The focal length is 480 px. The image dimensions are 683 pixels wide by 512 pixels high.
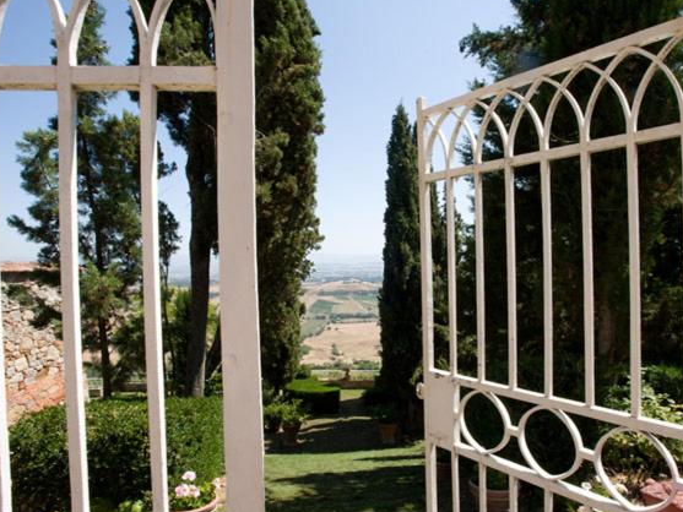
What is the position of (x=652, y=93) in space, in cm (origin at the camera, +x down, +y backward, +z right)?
(-155, -458, 297)

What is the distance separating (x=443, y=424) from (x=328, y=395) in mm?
11029

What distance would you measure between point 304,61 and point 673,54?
5.84m

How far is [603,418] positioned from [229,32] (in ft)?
4.92

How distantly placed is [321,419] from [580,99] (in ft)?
31.8

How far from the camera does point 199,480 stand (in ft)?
16.7

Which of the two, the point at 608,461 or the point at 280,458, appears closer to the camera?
the point at 608,461

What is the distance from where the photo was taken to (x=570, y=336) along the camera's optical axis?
19.5 feet

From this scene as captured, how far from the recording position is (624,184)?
4.79 metres

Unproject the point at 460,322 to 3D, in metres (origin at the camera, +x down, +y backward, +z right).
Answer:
(1.03, -7.35, 1.82)

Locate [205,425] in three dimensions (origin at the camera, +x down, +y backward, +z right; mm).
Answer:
(1963, -5563, -1571)

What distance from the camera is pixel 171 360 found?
10.5 metres

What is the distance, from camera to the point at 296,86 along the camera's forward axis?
8.45m

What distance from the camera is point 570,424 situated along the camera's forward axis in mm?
1500

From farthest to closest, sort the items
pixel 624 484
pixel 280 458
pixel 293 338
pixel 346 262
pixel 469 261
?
pixel 346 262
pixel 293 338
pixel 280 458
pixel 469 261
pixel 624 484

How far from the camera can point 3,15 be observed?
121 centimetres

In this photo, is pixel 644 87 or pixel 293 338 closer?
pixel 644 87

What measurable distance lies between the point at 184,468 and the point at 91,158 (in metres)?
4.52

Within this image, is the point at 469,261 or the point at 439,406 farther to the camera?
the point at 469,261

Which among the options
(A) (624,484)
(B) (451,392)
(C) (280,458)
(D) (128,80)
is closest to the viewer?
(D) (128,80)

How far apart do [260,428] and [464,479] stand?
18.1 ft

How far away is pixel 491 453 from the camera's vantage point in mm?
1745

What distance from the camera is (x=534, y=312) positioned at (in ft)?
21.2
